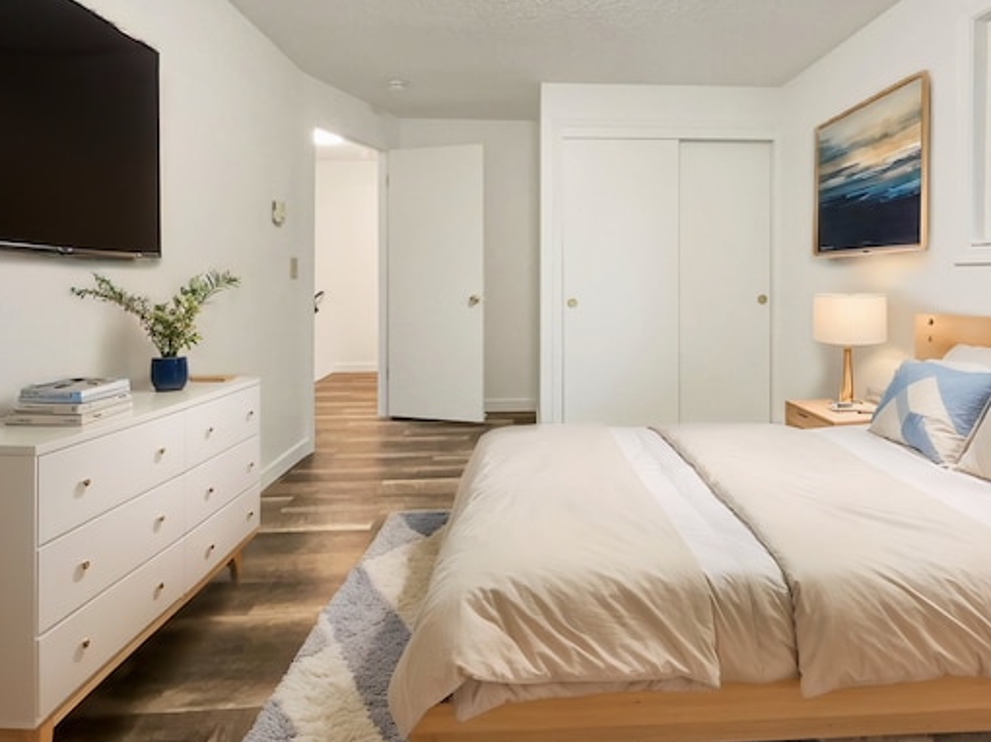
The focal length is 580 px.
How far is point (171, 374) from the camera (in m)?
1.938
